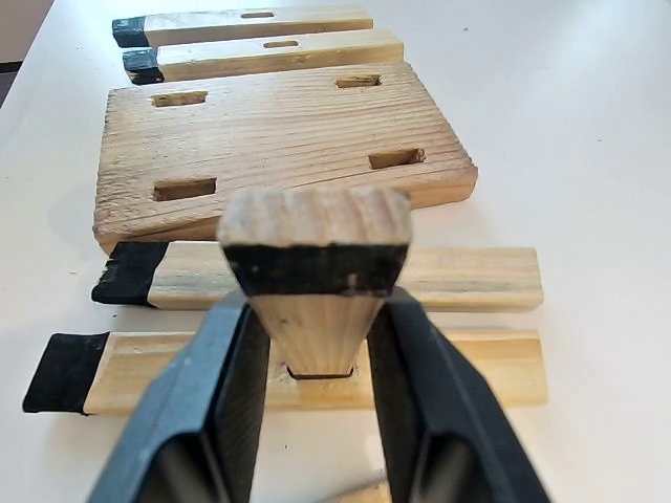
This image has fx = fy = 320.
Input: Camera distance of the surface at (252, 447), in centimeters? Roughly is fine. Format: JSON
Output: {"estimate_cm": 7}
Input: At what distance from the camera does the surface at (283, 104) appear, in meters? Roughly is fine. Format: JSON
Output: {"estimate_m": 0.19}
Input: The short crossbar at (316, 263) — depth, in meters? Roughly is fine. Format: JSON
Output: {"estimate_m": 0.06}
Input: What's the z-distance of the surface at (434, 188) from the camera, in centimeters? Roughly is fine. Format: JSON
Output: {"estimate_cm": 17}
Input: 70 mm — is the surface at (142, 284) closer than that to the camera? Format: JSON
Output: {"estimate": false}
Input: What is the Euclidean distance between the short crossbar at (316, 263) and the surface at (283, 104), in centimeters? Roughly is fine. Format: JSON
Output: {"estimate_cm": 16}
